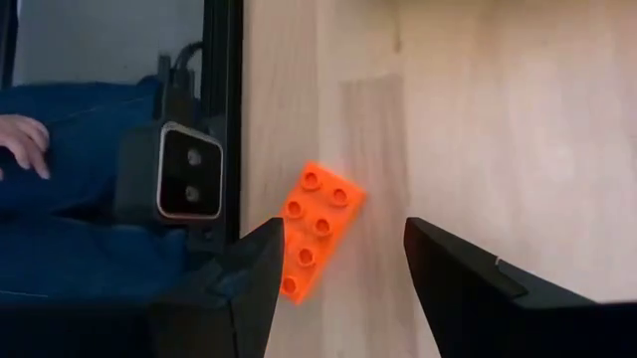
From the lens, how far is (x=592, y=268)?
0.140 meters

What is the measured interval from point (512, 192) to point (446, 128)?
1.70 inches

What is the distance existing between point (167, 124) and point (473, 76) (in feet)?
0.496

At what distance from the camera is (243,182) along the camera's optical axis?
0.195 m

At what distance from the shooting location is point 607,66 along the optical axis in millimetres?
146

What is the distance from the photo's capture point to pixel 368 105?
0.177 meters

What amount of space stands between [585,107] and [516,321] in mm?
135

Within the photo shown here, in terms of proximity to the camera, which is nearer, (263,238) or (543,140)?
(263,238)

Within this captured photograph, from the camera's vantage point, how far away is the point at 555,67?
5.97 inches

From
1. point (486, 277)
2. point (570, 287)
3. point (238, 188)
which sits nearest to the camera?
point (486, 277)

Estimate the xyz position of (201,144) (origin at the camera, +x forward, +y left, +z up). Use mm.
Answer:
(167, 61, 18)

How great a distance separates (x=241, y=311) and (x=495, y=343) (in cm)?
5.2

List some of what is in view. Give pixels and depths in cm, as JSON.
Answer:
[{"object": "orange eight-stud block", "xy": [318, 229], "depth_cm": 15.8}]

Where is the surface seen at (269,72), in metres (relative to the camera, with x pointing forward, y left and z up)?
(0.198, 0.031, 0.065)

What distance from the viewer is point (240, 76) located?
0.204 m

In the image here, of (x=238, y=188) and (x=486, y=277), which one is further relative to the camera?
(x=238, y=188)

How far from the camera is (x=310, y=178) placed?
16.2cm

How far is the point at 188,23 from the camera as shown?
231 millimetres
